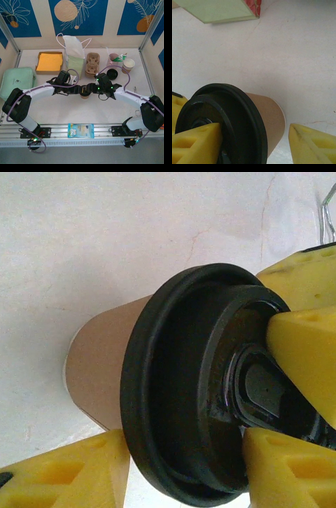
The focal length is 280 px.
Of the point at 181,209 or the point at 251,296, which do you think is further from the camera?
the point at 181,209

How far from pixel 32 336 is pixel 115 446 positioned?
88mm

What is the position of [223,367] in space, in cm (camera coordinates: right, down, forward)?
(1.7, 0.8, 8.3)

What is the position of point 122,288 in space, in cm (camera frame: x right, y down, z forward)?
(-2.9, -3.2, 17.5)

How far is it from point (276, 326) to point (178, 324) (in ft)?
0.12

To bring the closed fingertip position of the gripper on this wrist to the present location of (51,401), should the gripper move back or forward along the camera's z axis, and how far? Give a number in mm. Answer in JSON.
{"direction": "forward", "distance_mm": 55}

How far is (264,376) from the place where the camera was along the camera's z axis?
9.3 cm

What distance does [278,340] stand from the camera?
0.311 feet

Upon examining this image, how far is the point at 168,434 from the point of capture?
0.07 m

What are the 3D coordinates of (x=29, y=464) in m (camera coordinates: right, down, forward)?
(-0.034, 0.031, 0.069)

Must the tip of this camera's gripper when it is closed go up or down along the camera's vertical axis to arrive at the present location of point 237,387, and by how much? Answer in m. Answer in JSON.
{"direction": "up", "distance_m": 0.020}

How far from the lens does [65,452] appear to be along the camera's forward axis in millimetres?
75

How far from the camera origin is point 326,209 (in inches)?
15.79

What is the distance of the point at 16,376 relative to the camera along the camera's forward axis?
137 millimetres

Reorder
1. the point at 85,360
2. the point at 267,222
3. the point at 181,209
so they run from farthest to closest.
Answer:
the point at 267,222, the point at 181,209, the point at 85,360

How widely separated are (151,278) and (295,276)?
0.309 feet

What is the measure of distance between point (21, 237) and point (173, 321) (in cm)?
10.3

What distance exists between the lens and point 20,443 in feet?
0.46

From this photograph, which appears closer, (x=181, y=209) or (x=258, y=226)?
(x=181, y=209)

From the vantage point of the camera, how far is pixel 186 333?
77 mm

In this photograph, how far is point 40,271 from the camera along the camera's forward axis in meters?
0.14

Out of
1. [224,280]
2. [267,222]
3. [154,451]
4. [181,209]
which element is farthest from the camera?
[267,222]

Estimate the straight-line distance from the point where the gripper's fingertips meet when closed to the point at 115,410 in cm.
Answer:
2.7

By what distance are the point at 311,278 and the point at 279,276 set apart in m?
0.01

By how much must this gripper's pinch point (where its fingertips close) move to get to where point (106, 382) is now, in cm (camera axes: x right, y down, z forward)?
(-3.0, -1.8, 1.4)

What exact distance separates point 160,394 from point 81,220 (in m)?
0.12

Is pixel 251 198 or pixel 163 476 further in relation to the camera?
pixel 251 198
